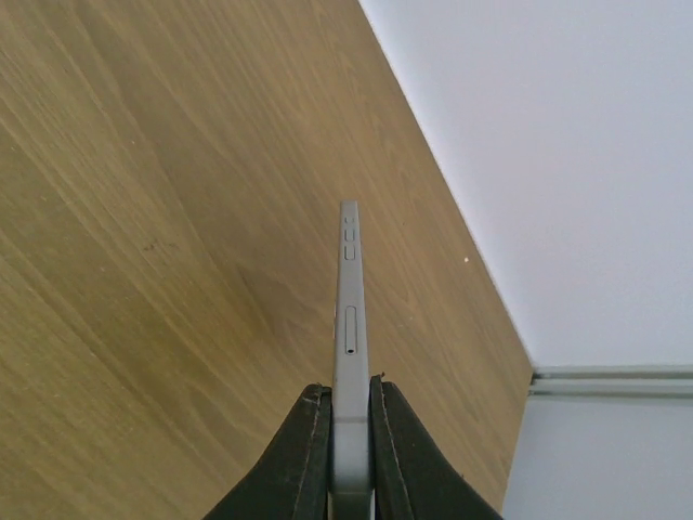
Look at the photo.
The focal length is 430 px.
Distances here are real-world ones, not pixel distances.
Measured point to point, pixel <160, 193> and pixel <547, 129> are 32.0 cm apart.
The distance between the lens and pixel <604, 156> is 35.4 cm.
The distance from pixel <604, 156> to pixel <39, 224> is 39.2 cm.
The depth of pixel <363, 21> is 34.5 cm.
